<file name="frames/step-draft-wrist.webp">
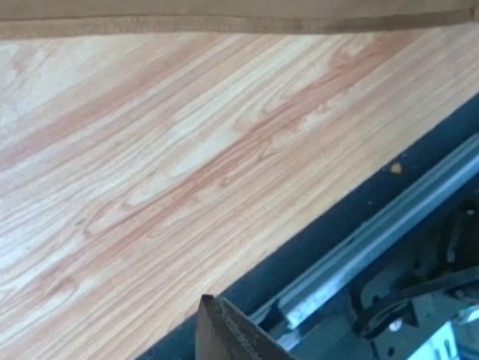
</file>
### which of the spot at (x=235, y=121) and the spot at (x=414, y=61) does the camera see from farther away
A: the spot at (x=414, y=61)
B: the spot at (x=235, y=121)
A

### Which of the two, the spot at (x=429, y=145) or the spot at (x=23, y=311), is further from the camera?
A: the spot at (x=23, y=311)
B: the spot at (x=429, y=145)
B

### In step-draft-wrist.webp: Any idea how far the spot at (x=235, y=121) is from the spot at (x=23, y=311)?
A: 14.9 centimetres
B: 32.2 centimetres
A

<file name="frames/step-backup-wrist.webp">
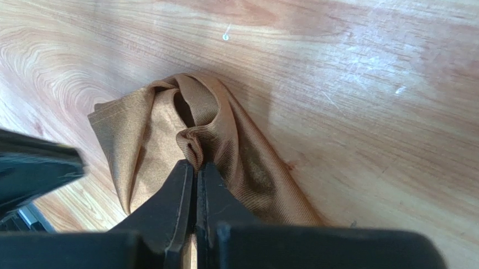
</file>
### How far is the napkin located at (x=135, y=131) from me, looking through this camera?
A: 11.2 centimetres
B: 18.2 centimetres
B

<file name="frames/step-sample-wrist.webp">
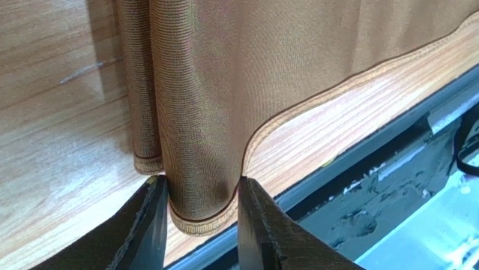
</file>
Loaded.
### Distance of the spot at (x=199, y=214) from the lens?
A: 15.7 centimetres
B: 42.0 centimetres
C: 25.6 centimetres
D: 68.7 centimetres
A

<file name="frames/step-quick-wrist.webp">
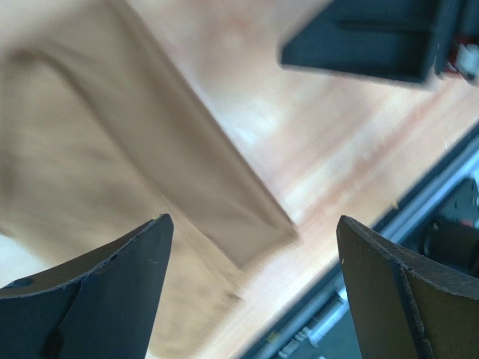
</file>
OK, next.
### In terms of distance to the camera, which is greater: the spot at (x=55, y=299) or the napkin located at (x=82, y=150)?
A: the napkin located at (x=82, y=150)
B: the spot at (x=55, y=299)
A

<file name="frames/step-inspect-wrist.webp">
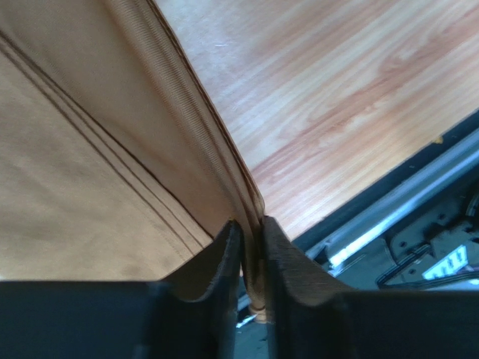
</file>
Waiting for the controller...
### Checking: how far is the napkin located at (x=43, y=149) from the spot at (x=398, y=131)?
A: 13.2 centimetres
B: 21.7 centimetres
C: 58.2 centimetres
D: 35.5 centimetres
B

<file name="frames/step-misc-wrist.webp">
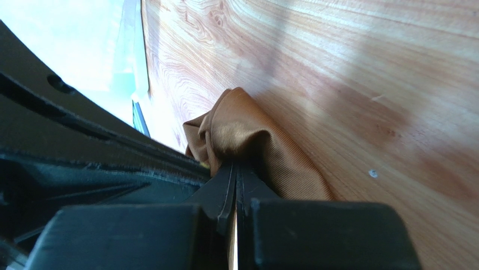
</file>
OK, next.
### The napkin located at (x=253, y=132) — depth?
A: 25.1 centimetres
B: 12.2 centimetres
B

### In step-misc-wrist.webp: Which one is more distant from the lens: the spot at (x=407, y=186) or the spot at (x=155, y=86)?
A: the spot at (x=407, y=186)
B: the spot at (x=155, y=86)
B

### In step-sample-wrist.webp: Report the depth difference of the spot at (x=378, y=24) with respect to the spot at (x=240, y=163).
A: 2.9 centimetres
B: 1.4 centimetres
A

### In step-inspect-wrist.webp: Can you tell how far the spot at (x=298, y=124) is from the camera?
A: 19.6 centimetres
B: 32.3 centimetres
A

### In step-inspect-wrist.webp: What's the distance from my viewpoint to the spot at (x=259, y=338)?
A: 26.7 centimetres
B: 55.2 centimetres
A

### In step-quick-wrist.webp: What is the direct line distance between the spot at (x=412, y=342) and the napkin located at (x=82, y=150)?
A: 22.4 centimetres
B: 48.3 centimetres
A

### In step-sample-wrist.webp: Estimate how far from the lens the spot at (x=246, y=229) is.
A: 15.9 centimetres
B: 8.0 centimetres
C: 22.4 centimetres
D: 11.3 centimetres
D

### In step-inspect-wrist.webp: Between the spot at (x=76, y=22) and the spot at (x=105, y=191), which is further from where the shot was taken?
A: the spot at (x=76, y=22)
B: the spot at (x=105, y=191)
B

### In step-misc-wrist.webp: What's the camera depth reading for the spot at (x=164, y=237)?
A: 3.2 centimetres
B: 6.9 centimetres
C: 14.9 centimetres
A

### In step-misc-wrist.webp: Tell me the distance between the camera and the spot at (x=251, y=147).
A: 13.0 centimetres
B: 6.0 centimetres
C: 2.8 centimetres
A

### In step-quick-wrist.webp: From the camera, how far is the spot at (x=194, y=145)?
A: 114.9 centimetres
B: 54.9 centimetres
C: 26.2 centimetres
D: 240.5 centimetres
C

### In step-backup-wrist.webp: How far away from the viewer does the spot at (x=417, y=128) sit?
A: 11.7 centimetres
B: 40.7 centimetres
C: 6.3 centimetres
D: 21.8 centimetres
A

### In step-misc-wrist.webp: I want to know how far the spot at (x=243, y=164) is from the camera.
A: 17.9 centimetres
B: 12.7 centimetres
B

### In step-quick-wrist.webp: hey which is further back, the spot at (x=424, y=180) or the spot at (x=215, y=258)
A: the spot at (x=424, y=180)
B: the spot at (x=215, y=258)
A

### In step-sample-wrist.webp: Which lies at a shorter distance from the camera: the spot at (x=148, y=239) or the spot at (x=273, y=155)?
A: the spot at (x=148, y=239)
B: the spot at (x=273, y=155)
A

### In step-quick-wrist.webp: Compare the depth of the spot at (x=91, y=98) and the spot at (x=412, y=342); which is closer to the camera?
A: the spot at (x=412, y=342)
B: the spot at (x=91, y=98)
A

